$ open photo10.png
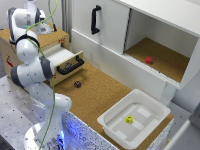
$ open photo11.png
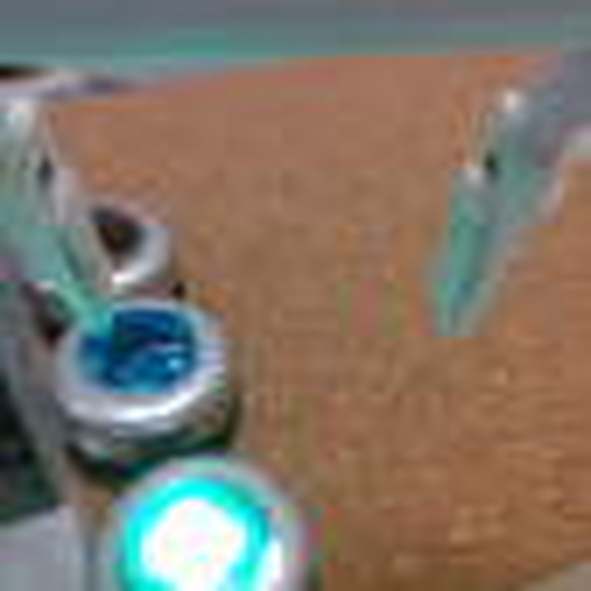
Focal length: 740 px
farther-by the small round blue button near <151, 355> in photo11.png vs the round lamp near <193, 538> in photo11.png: 0.05 meters.
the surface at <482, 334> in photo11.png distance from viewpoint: 0.33 meters.
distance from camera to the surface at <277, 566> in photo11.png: 0.22 meters.
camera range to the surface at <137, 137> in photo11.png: 0.46 meters.
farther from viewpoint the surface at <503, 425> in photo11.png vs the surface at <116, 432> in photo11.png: The surface at <503, 425> in photo11.png.
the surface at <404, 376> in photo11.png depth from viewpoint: 0.31 meters.
